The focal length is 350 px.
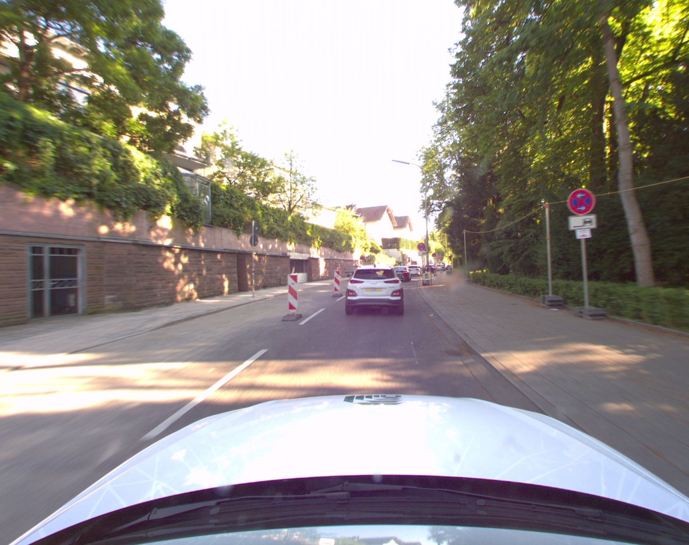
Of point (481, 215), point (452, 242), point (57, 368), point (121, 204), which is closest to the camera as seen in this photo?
point (57, 368)

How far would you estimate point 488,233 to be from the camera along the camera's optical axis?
20.4 meters

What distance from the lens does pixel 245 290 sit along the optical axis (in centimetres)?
2138

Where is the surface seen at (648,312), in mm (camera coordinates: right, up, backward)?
(6002, -779, -6553)

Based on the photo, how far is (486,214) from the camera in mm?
20297

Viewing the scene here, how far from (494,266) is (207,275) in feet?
52.2

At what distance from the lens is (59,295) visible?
39.9ft

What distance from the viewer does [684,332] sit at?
5.62 meters

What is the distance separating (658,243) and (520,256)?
784 centimetres

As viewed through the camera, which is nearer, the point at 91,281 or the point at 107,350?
the point at 107,350

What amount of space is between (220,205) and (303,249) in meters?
13.6

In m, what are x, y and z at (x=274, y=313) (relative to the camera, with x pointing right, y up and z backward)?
(-2.31, -1.35, -12.04)

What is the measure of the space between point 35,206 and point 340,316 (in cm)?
887

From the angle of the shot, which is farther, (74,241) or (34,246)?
(74,241)

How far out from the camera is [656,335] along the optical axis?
585cm

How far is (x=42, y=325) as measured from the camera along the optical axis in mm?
10020

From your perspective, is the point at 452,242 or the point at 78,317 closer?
the point at 78,317

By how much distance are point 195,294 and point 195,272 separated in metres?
0.95

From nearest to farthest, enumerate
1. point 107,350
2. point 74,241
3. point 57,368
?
point 57,368 → point 107,350 → point 74,241

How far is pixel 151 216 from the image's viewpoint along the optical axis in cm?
1421

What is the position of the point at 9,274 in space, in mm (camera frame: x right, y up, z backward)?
(-8409, -21, -9485)

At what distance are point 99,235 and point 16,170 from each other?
2756 mm

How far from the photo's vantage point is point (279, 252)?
28.1 meters
